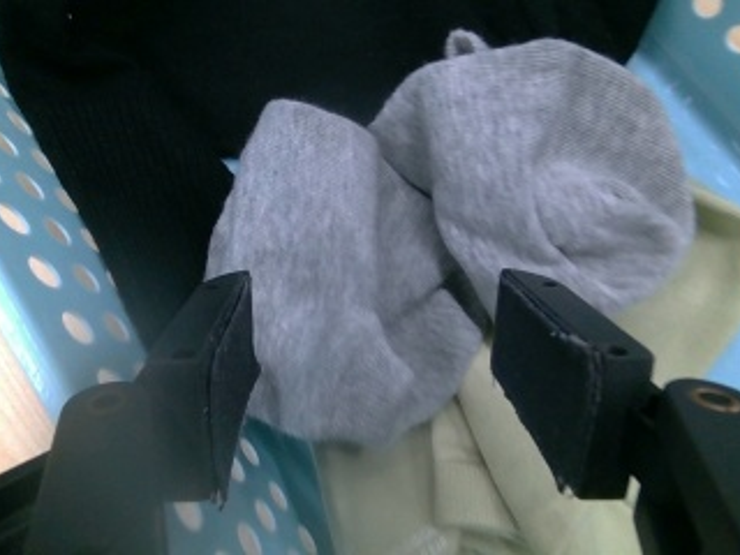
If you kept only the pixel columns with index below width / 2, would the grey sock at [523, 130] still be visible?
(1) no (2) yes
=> (1) no
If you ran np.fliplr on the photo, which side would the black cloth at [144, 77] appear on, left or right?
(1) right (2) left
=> (1) right
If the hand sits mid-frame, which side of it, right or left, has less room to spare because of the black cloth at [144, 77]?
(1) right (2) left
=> (2) left
